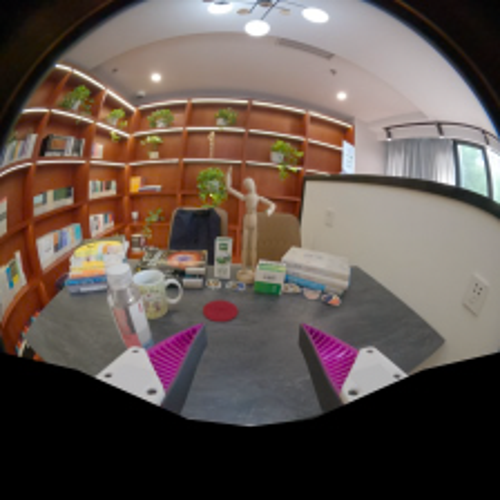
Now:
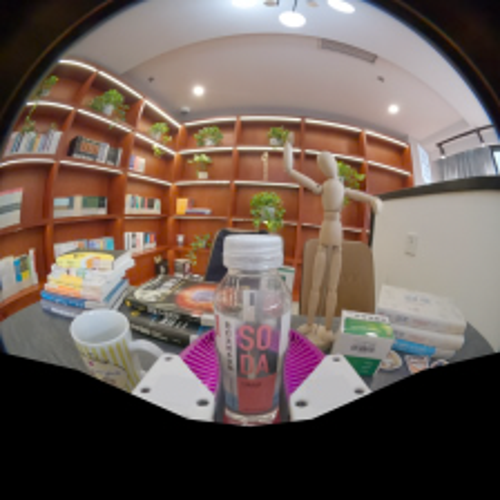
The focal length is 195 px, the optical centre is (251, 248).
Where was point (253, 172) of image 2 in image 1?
[200, 150]
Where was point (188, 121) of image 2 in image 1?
[142, 104]
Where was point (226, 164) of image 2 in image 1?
[176, 143]
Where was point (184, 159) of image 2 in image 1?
[137, 140]
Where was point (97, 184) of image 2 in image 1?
[63, 175]
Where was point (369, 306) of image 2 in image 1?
hidden
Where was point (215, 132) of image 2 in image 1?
[167, 115]
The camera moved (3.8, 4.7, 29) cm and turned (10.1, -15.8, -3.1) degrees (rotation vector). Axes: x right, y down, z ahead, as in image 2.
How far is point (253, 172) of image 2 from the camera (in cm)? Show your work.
Same point in image 1: (200, 150)
Lens distortion: too large to triangulate
Estimated depth ≈ 227.1 cm
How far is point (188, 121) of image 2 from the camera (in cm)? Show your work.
Same point in image 1: (142, 104)
Lens distortion: too large to triangulate
Estimated depth ≈ 212.2 cm
